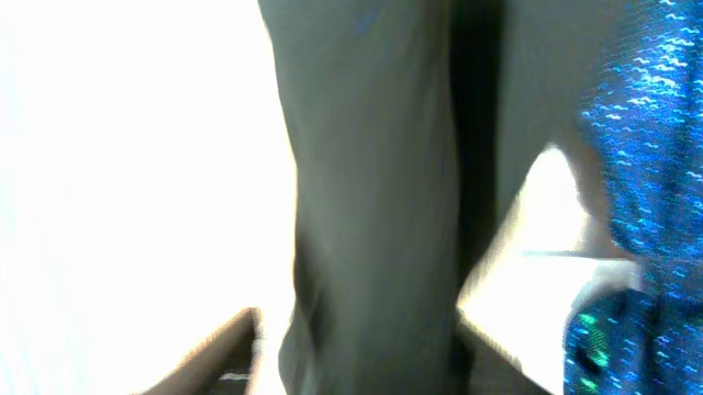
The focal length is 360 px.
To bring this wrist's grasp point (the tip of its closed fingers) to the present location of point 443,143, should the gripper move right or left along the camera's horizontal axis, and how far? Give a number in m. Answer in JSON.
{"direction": "right", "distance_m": 0.039}

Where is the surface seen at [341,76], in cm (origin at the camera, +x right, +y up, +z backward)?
(-0.3, 4.9, -14.5)

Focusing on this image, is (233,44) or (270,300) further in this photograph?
(270,300)

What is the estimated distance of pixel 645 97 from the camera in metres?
0.120

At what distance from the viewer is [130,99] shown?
0.608 ft

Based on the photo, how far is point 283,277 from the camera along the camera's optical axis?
0.191 m

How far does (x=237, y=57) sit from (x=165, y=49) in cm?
3.9

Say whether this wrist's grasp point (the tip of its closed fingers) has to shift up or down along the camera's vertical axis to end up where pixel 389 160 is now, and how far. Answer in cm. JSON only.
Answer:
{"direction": "up", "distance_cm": 4.9}

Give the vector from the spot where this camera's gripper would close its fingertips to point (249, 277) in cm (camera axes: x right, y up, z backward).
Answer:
(-5.4, -1.0, -10.1)

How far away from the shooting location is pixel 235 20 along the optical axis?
0.163 meters

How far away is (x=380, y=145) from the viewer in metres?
0.140

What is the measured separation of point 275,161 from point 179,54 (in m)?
0.070

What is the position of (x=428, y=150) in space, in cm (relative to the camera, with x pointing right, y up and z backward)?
(3.2, 1.8, -14.2)

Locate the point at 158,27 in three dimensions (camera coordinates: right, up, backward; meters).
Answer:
(-0.092, 0.082, -0.172)

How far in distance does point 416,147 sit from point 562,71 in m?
0.060

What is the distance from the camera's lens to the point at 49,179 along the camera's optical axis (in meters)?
0.211

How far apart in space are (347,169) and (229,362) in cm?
9.2

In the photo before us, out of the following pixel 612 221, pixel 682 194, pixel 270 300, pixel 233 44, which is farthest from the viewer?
pixel 270 300

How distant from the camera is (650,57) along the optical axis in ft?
0.385

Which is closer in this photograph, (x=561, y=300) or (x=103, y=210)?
(x=561, y=300)

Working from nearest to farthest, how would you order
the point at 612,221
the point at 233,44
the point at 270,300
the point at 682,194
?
the point at 682,194
the point at 612,221
the point at 233,44
the point at 270,300

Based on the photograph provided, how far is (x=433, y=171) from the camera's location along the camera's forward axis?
143mm

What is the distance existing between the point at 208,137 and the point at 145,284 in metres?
0.104

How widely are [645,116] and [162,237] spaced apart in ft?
0.754

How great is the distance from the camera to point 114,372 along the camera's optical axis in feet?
0.793

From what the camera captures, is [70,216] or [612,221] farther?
[70,216]

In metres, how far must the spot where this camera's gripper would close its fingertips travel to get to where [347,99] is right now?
0.089
